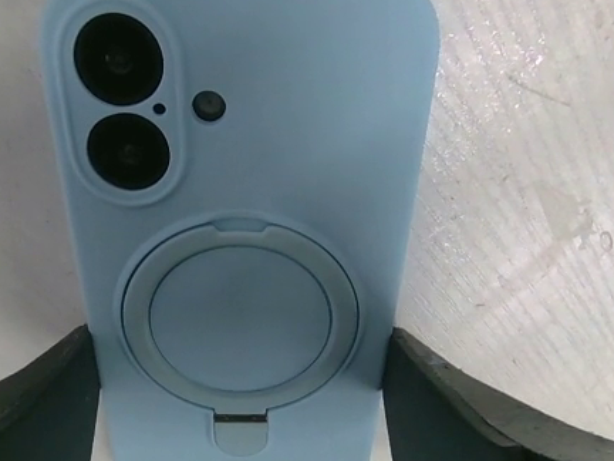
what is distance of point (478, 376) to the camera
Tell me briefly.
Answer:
Its depth is about 16.1 cm.
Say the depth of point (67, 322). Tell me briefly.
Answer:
14.0 cm or so.
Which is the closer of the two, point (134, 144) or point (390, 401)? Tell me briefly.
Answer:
Closer: point (134, 144)
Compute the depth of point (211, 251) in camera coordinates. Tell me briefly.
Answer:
The depth is 12.1 cm.
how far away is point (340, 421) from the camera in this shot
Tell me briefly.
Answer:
I'd say 14.8 cm.
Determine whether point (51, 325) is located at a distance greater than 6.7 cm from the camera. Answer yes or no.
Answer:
Yes.
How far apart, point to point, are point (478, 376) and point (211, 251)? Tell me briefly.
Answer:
Roughly 8.8 cm in a straight line.
